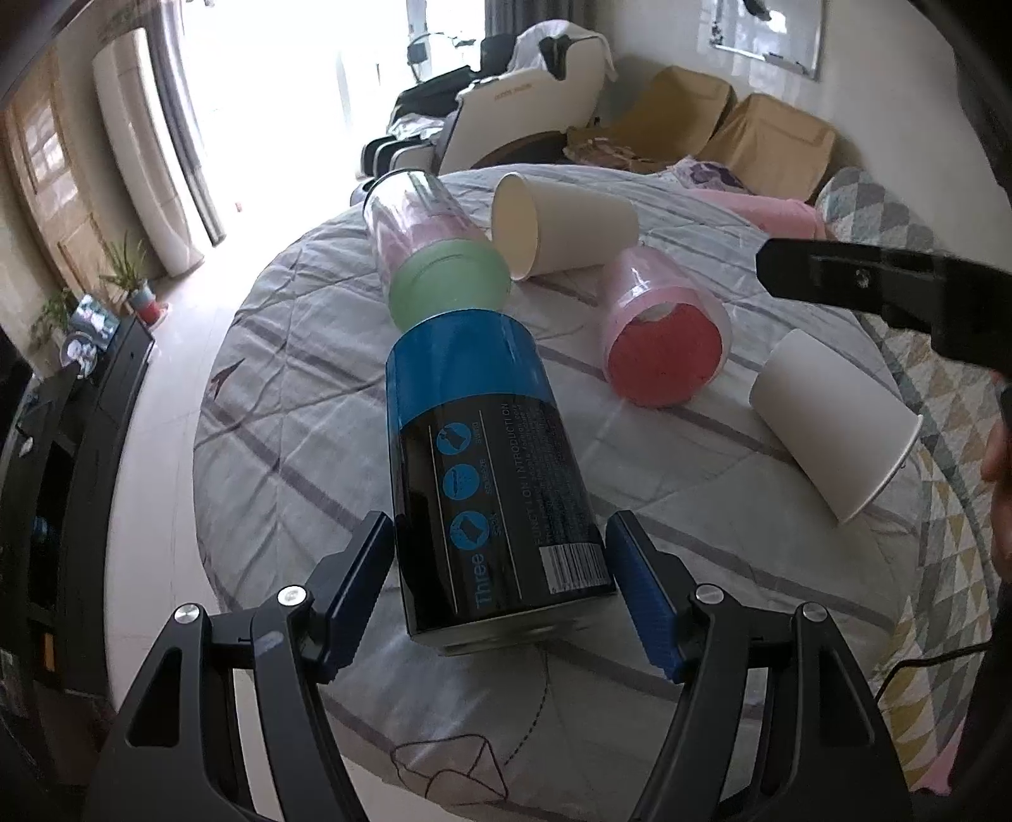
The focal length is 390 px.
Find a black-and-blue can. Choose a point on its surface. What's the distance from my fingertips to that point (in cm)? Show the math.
Where the fingertips would meet: at (496, 518), depth ~ 13.1 cm
Black-and-blue can: at (500, 549), depth ~ 8.9 cm
Ahead = object depth - fingertip depth = 8.9 - 13.1 = -4.2 cm
Right of the fingertips ~ 0.1 cm
Down from the fingertips ~ -0.3 cm
Straight-line distance = sqrt(ahead**2 + right**2 + down**2) = sqrt((-4.2)**2 + 0.1**2 + (-0.3)**2) = 4.2 cm
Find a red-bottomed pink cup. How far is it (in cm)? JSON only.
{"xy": [665, 332], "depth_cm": 15.7}
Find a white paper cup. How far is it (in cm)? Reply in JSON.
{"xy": [549, 226], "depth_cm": 19.9}
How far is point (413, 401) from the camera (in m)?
0.123
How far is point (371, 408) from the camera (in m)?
0.184
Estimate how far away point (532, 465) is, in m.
0.104
